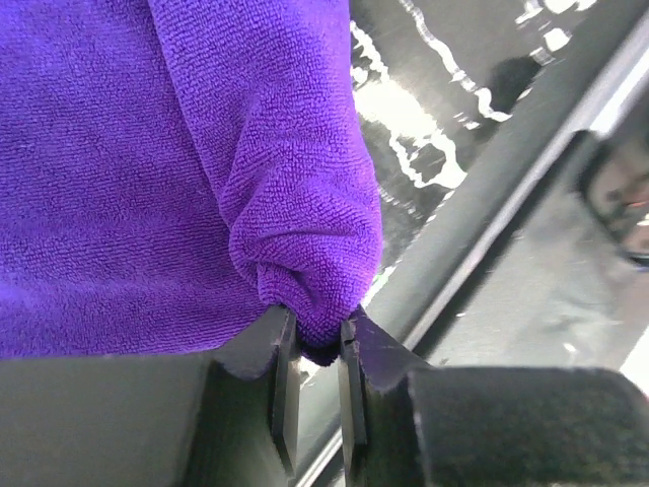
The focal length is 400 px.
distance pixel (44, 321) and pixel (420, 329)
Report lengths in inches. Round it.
Approximately 6 inches.

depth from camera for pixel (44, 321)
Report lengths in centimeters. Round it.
Approximately 13 centimeters.

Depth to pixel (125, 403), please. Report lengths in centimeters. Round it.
Approximately 3 centimeters.

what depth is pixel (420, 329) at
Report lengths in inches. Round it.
Approximately 8 inches.

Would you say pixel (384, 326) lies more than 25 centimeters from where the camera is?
No.

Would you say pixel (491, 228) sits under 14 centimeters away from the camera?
No.

